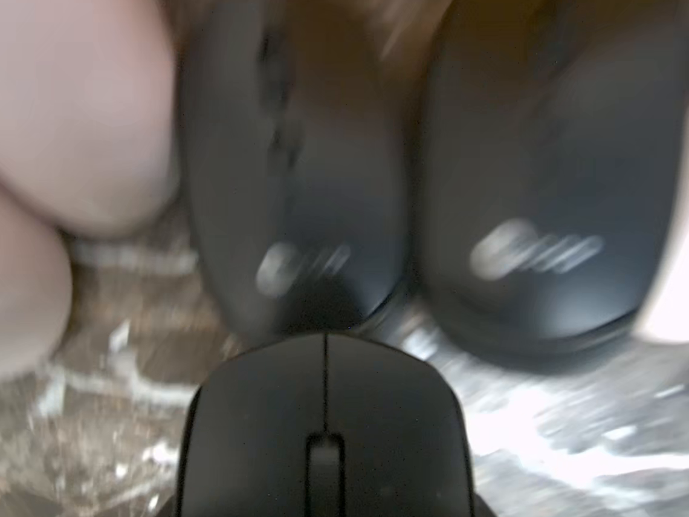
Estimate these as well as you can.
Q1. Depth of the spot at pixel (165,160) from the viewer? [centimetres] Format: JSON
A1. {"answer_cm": 11.0}

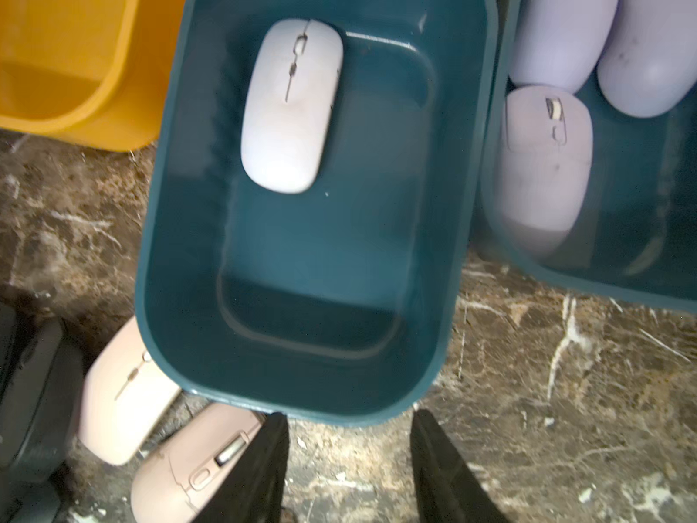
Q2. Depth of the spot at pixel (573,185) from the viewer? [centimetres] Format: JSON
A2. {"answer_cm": 17.3}

